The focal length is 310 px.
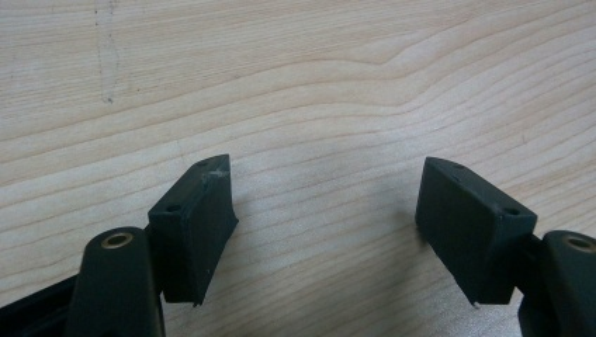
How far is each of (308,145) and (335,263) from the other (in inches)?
1.83

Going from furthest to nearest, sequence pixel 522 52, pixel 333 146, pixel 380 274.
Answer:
pixel 522 52 → pixel 333 146 → pixel 380 274

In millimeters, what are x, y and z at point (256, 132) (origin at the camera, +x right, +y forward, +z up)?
(-17, 125, 15)

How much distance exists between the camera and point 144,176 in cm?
11.6

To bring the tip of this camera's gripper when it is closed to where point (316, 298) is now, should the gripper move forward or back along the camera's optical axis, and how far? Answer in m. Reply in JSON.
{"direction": "back", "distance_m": 0.018}

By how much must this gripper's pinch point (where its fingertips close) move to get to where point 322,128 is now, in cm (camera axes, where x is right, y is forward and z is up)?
(0.0, 1.2, 2.4)

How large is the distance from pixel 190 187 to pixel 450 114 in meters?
0.110

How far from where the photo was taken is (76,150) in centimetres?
12.0

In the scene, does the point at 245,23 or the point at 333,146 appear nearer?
the point at 333,146

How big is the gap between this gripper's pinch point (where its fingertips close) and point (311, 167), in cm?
1.0

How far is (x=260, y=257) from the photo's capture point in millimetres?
101

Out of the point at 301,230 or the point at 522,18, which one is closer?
the point at 301,230

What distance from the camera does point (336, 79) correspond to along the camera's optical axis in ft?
0.454

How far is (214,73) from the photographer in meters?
0.140

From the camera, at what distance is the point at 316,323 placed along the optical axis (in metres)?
0.092

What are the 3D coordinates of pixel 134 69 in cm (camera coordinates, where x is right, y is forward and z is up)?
(-7.6, 14.1, 4.6)

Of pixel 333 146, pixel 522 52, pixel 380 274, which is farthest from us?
pixel 522 52

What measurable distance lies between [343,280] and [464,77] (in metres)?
0.107

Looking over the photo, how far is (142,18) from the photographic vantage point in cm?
15.8

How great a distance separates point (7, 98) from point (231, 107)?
0.322 feet

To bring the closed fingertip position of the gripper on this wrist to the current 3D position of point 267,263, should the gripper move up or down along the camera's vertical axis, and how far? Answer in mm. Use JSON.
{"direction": "down", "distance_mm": 24}

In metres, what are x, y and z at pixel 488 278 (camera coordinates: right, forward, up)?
(0.042, 0.067, -0.024)

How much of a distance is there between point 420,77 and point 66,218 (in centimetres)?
15.4

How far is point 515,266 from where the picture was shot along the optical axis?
0.065 meters

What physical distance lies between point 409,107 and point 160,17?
0.438ft

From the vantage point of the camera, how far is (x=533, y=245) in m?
0.063
